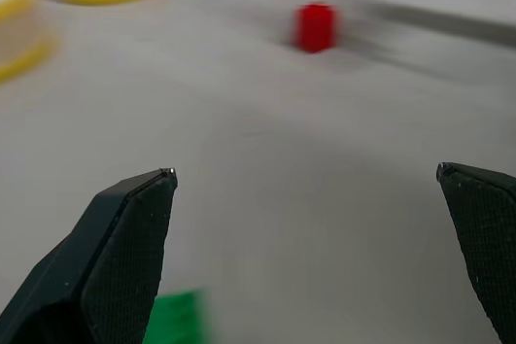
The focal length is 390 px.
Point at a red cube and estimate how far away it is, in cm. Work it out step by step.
Position in the image: (316, 30)
Edge pixels: (315, 3), (315, 51)
Apparent span = 51 − 3 = 48 px
Real span ≈ 4.4 cm
Depth = focal length × real span ÷ apparent span = 390 × 4.4 ÷ 48 = 35.8 cm
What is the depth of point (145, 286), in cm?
7.7
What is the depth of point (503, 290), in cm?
7.4
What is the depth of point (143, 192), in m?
0.079
